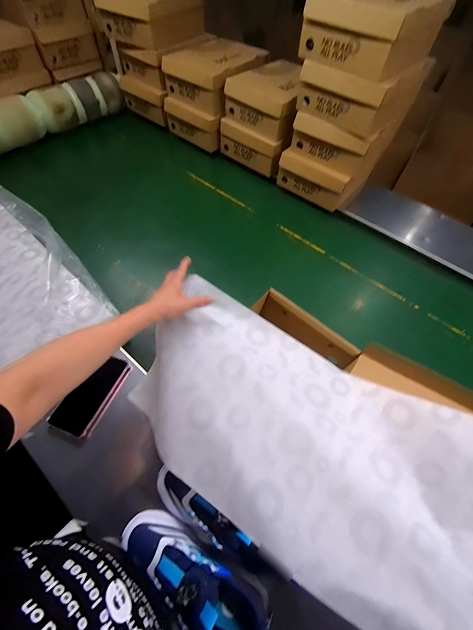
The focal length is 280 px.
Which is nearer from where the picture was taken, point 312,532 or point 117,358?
point 312,532

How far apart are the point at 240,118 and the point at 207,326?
83.7 centimetres

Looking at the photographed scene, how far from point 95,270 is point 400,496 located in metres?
0.87

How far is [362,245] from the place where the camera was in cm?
92.1

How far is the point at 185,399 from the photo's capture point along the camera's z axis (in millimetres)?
452

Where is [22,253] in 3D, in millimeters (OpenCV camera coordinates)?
(-561, -164, 727)

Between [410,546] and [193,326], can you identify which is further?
[193,326]

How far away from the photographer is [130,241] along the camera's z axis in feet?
2.96

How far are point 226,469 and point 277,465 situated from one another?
0.07 m

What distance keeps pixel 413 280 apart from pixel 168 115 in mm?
1106

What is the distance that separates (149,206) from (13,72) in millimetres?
787

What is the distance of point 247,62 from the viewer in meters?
0.96

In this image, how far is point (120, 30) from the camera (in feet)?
3.31

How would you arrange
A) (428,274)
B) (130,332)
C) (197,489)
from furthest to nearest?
1. (428,274)
2. (130,332)
3. (197,489)

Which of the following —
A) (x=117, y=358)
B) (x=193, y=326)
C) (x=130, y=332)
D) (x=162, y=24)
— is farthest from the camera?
(x=162, y=24)

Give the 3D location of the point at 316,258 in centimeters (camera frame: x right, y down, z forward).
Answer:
(24.7, -17.7, 84.4)

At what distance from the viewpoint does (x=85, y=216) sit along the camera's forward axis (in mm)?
943

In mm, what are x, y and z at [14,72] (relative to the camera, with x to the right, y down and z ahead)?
(-881, -966, 1081)

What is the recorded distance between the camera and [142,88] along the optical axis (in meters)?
1.17

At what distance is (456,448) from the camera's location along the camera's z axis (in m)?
0.38

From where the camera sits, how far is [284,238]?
886 mm

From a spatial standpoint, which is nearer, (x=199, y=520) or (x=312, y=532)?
(x=312, y=532)
